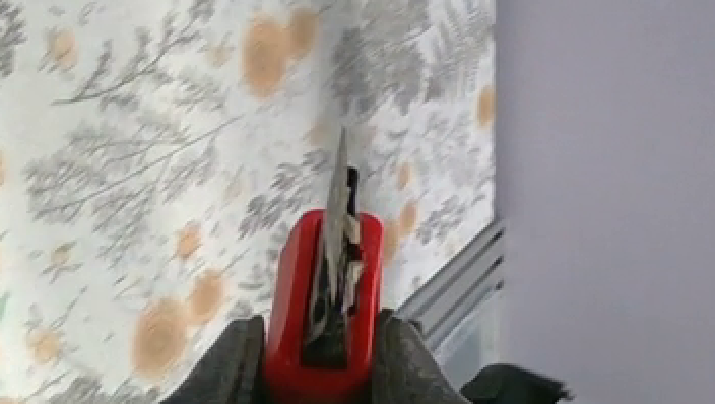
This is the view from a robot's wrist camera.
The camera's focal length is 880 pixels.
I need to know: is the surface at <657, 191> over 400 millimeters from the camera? yes
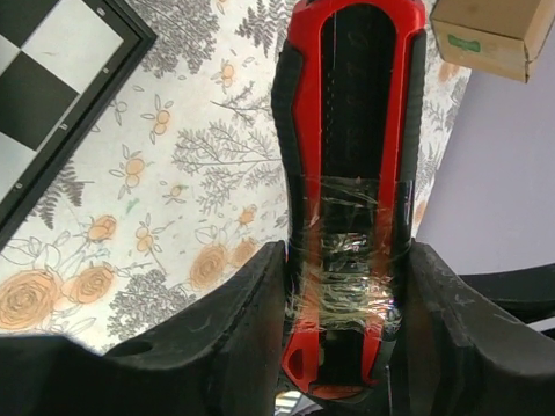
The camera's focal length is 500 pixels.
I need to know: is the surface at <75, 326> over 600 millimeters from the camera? no
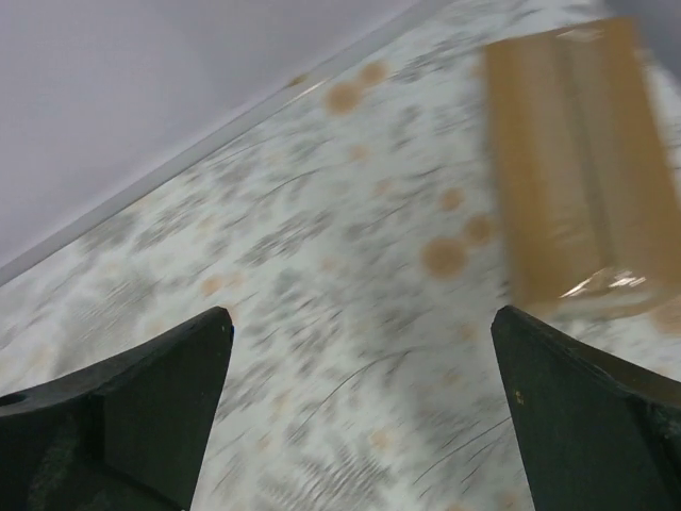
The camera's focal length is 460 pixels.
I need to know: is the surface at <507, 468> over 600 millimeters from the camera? no
